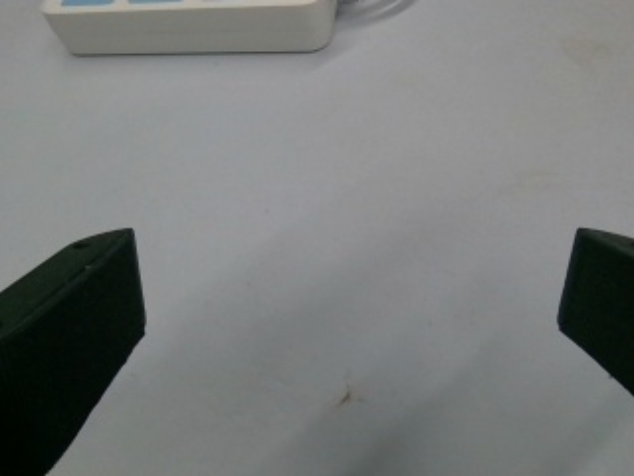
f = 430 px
Could you estimate how far the power strip seen at (185, 24) is from the camera? Reply in plain English. -> It's 0.232 meters away.
Compute the depth of the point at (60, 167) in camera coordinates. Reply in plain English. -> Depth: 0.217 meters.
What's the z-distance of the point at (50, 405) from the camera? Reply in plain English. -> Roughly 0.064 meters from the viewpoint.
How big is the depth gap between the point at (153, 221) and the point at (460, 387)? Reply in plain English. -> Something like 0.052 meters.
If I'm looking through this camera, how far away is the point at (611, 393)? Reply in plain English. -> Roughly 0.133 meters.
Need depth of the point at (282, 50) from the camera. Reply in plain English. -> I'd say 0.237 meters.
Taking depth into account, what's the distance between the point at (60, 167) and the power strip seen at (185, 24)? Reply in plain English. -> Roughly 0.100 meters.
Find the distance between the point at (282, 50) and the point at (611, 393). Reply in plain English. -> About 0.215 meters apart.
